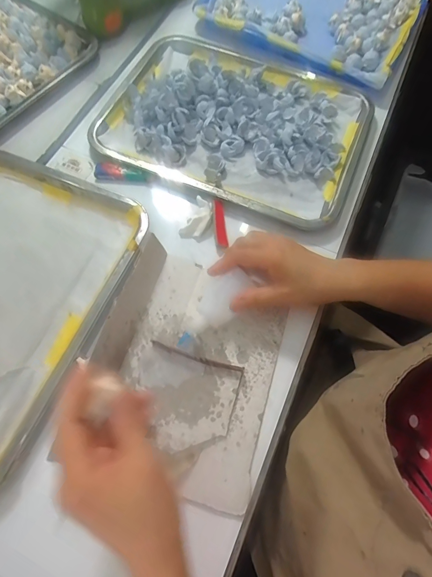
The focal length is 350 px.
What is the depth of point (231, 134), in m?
0.467
